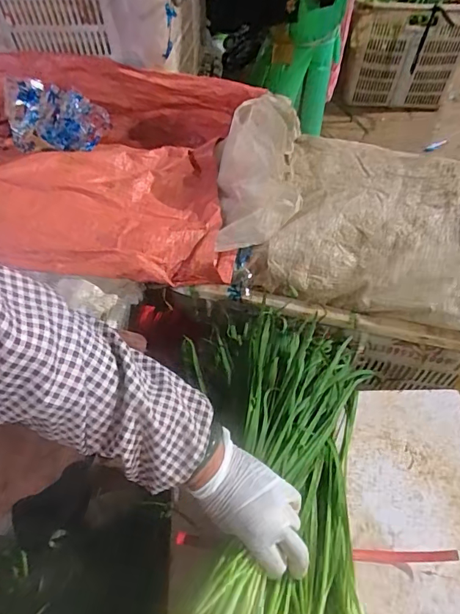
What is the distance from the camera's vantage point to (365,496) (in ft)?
1.805

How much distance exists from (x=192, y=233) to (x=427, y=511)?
1.591 ft

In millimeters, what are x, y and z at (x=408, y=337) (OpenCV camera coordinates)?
(267, 47, 669)

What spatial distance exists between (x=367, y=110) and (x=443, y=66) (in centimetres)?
32.9

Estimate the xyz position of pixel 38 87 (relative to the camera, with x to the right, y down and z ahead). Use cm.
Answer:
(-30.5, -34.8, 70.6)

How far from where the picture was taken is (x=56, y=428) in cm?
38.0

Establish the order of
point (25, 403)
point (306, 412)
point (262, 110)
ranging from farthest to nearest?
point (262, 110), point (306, 412), point (25, 403)

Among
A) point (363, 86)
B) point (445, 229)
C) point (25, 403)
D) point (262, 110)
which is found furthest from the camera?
point (363, 86)

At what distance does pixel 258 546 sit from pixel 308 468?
0.122 metres

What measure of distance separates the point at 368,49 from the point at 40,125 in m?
1.668

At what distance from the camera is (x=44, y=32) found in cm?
73.5

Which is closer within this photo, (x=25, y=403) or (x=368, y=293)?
(x=25, y=403)

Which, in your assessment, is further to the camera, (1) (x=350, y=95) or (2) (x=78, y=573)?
(1) (x=350, y=95)

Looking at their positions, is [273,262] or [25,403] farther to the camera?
[273,262]

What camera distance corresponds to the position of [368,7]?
5.792 feet

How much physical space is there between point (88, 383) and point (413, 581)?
42.3 centimetres

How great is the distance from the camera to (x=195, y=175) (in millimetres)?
803

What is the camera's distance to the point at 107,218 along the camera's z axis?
674 millimetres

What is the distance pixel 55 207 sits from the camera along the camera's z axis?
2.171 ft

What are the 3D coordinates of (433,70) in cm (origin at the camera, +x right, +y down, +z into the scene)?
(85.8, -99.6, 192.8)

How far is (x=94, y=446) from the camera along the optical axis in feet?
1.318

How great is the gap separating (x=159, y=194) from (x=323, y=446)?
0.488 meters

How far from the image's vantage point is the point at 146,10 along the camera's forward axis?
2.265 ft
